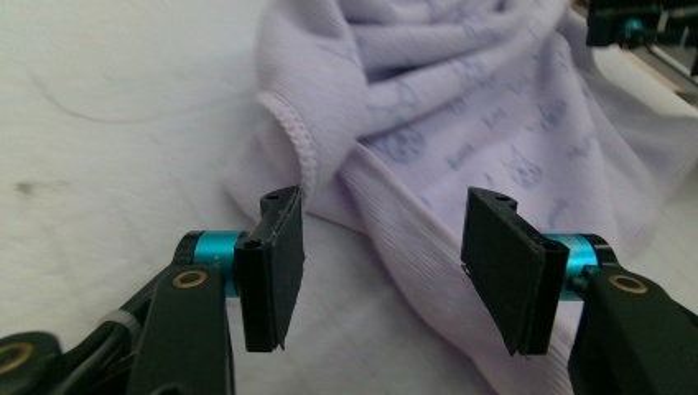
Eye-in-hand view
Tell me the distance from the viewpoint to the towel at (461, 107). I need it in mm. Around 195mm.
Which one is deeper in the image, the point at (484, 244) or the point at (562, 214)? My answer is the point at (562, 214).
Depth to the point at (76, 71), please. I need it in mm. The point at (76, 71) sits about 146mm away.
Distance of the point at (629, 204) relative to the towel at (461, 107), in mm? Around 123mm, point to point.
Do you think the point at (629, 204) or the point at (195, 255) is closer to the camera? Pretty sure it's the point at (195, 255).
